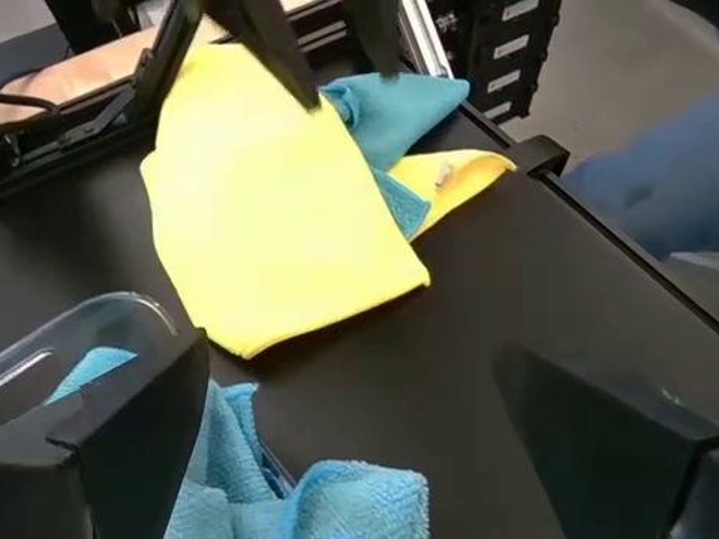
Sliding the soft blue towel located at (388, 110) over to the yellow cloth located at (285, 253) would move it in the image in this vertical direction: down.
On the horizontal axis of the image, the gripper is positioned relative to the soft blue towel located at (388, 110) on the left.
Best lateral move for the gripper to line up with the yellow cloth located at (285, 253): left.
